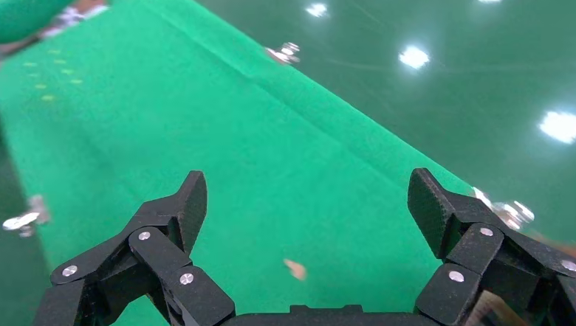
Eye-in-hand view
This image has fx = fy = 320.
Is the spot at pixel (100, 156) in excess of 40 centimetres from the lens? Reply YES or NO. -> YES.
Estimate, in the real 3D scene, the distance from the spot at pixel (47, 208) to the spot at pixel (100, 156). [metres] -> It's about 0.129 metres.
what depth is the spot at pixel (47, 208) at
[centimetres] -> Maybe 58.9 centimetres.
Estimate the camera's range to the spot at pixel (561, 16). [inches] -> 22.6 inches or so.
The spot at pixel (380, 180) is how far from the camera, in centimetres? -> Maybe 50.0 centimetres.
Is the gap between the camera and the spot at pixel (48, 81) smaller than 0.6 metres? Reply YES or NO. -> NO.
